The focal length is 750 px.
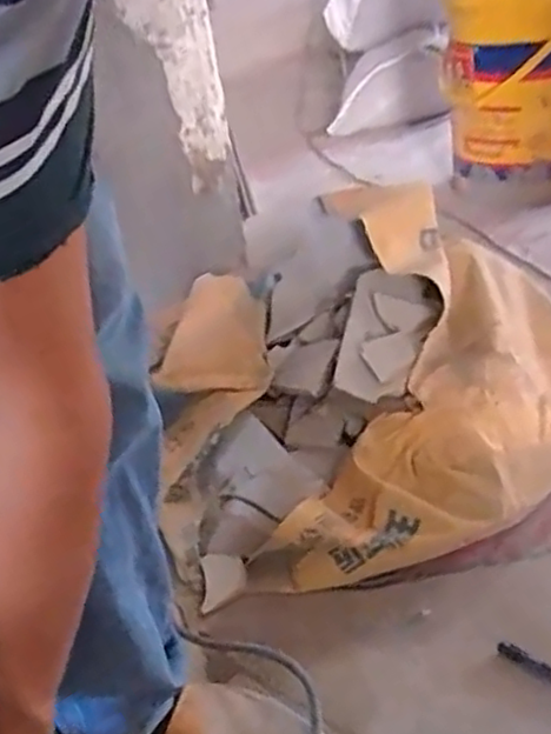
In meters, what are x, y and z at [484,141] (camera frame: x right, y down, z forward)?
(0.370, -0.383, 1.451)

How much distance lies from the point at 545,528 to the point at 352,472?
20.7 cm

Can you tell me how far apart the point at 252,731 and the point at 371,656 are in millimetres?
139

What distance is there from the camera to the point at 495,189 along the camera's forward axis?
5.081 ft

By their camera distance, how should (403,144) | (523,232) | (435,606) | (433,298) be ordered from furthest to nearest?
(403,144), (523,232), (433,298), (435,606)

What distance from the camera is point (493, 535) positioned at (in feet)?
2.331

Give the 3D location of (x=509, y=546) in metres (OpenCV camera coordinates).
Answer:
(0.232, 0.180, 0.730)

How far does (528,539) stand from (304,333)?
37.1 centimetres

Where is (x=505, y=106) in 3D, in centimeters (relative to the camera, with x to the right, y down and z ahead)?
(39.6, -43.1, 142.1)

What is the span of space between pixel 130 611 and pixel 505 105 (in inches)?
48.28

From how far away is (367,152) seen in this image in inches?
76.71

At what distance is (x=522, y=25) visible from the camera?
140.4 centimetres

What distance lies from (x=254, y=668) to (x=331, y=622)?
0.271 ft

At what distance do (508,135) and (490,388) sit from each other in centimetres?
82.3

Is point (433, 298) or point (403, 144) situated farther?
point (403, 144)

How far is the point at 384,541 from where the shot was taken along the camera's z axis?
0.678 metres

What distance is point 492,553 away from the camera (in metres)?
0.705

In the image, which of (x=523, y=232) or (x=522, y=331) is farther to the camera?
(x=523, y=232)

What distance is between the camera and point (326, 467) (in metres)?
0.757

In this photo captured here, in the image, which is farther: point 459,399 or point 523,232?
point 523,232

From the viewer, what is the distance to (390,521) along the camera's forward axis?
27.01 inches

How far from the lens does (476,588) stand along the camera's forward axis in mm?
676

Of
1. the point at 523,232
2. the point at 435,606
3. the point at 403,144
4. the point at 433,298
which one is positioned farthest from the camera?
the point at 403,144
